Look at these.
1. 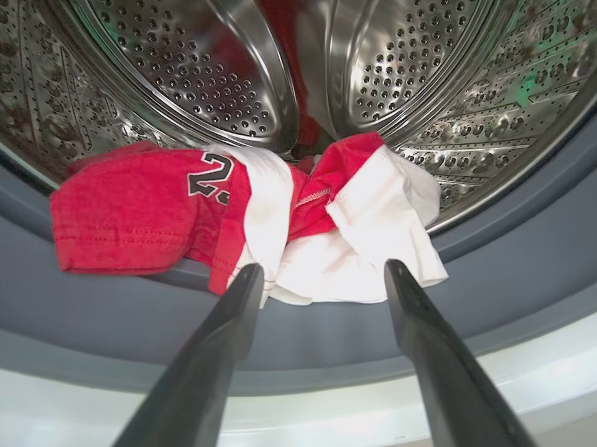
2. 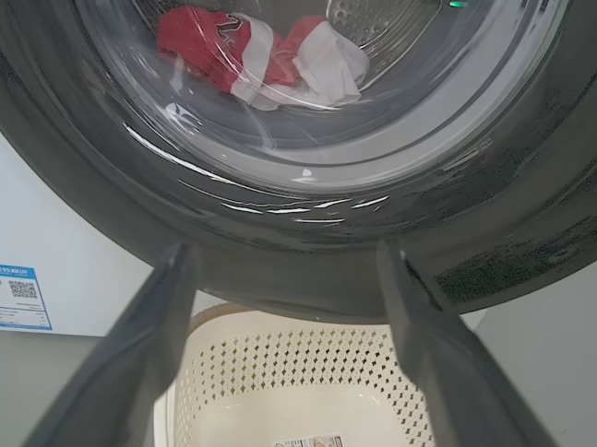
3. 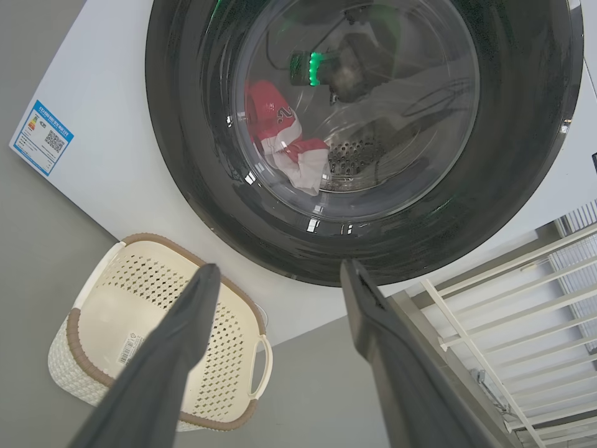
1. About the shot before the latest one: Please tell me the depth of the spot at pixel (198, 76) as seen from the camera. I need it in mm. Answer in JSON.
{"value_mm": 378}
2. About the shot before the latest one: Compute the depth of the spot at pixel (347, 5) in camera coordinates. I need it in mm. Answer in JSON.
{"value_mm": 369}
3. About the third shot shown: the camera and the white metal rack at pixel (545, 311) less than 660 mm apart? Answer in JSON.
{"value": false}
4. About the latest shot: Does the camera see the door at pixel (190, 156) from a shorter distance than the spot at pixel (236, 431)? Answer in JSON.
{"value": true}
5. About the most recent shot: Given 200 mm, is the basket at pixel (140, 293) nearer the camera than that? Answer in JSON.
{"value": false}
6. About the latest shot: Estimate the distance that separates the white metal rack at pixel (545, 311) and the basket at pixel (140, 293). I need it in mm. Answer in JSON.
{"value_mm": 1618}
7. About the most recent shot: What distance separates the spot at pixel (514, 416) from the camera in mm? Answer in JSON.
{"value_mm": 1776}
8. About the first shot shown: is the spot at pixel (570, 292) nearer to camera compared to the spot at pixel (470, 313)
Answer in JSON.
{"value": true}
